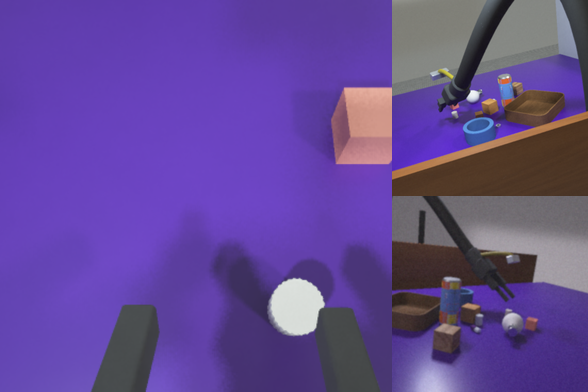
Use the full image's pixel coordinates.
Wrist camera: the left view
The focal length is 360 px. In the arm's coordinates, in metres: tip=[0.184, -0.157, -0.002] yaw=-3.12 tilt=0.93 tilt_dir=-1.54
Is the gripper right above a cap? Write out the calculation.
Cap: pixel (295, 307)
Going straight down, the gripper lands at: (238, 326)
Gap right in the image: about 0.024 m
Gap up in the image: about 0.006 m
Image right, in the arm's axes = (cos(yaw), sin(yaw)) = (cos(-3.12), sin(-3.12)) = (-1.000, -0.022)
Image up, in the arm's axes = (-sin(yaw), cos(yaw)) = (0.022, -1.000)
Move = gap right * image right + gap up * image up = 0.024 * (-1.000, -0.022) + 0.006 * (0.022, -1.000) = (-0.024, -0.007) m
Target = tip + move = (0.184, -0.157) + (-0.024, -0.007) = (0.160, -0.164) m
Distance to move = sqrt((-0.024)^2 + (-0.007)^2) = 0.025 m
Lined up (within 0.02 m)? 0.025 >= 0.02, so no
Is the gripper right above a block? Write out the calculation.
Block: pixel (369, 126)
Going straight down, the gripper lands at: (238, 326)
Gap right in the image: about 0.065 m
Gap up in the image: about 0.094 m
Image right, in the arm's axes = (cos(yaw), sin(yaw)) = (cos(-3.12), sin(-3.12)) = (-1.000, -0.022)
Image up, in the arm's axes = (-sin(yaw), cos(yaw)) = (0.022, -1.000)
Move = gap right * image right + gap up * image up = 0.065 * (-1.000, -0.022) + 0.094 * (0.022, -1.000) = (-0.063, -0.095) m
Target = tip + move = (0.184, -0.157) + (-0.063, -0.095) = (0.121, -0.252) m
Distance to move = sqrt((-0.063)^2 + (-0.095)^2) = 0.114 m
Lined up (within 0.02 m)? 0.114 >= 0.02, so no
